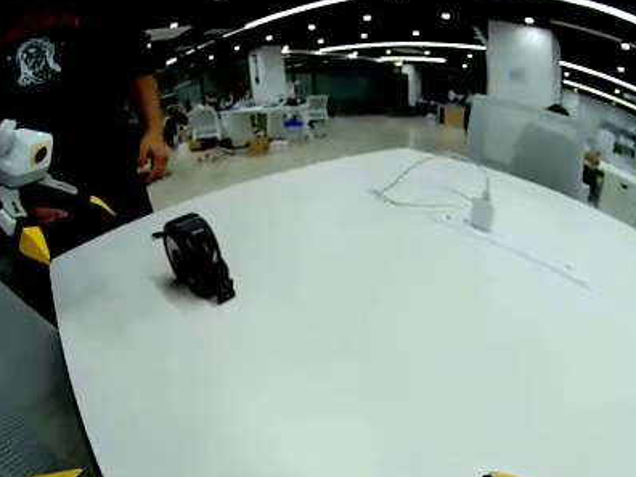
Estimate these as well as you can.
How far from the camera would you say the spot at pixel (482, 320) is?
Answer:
About 31.4 centimeters
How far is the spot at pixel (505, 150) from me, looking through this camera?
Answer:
About 105.3 centimeters
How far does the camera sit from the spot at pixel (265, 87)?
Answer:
About 525.0 centimeters
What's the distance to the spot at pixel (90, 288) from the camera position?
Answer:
About 39.3 centimeters
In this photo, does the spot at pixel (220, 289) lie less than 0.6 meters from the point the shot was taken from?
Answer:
Yes
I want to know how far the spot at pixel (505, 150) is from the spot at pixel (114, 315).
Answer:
About 122.0 centimeters
